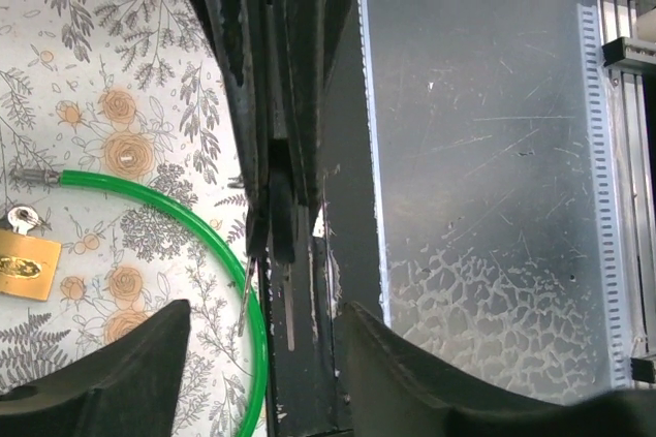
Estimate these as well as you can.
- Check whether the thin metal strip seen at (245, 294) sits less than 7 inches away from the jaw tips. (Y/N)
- N
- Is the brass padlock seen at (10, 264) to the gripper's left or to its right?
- Left
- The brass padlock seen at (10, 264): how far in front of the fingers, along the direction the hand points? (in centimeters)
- About 11.6 centimeters
